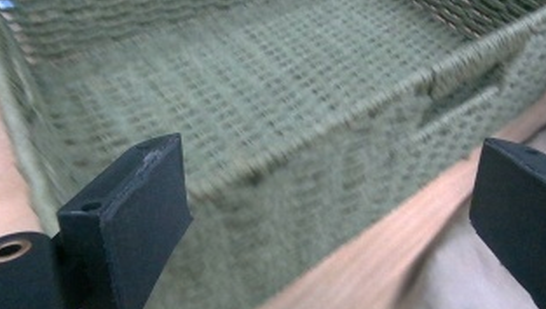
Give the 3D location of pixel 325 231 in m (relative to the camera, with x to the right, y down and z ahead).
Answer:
(0.027, 0.040, 0.196)

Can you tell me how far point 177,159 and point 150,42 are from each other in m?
0.280

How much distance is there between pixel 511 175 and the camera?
8.1cm

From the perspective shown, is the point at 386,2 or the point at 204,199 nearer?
the point at 204,199

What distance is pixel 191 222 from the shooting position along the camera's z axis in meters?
0.100

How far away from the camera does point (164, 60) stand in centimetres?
32.8

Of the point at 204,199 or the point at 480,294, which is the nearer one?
the point at 204,199

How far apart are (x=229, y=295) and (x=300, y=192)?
6.3cm

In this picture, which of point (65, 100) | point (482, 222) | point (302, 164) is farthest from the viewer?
point (65, 100)

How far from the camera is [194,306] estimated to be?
0.529 ft

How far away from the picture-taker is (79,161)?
25.7 cm

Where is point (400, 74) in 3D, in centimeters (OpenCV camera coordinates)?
(11.5, -7.3, 33.5)

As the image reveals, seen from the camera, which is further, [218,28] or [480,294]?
[218,28]

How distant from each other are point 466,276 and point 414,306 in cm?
3.4

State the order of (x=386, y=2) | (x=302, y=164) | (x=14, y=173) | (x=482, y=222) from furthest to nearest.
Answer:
1. (x=386, y=2)
2. (x=14, y=173)
3. (x=302, y=164)
4. (x=482, y=222)

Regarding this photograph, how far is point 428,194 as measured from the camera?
0.841 ft

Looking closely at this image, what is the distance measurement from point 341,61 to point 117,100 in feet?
0.630

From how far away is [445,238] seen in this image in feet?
0.729

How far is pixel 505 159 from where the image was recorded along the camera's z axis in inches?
3.30

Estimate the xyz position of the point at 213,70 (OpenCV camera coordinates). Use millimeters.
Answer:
(-50, -71, 324)

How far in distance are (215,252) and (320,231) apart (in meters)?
0.066

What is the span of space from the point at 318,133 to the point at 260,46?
0.782ft

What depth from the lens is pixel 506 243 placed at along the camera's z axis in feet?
0.277
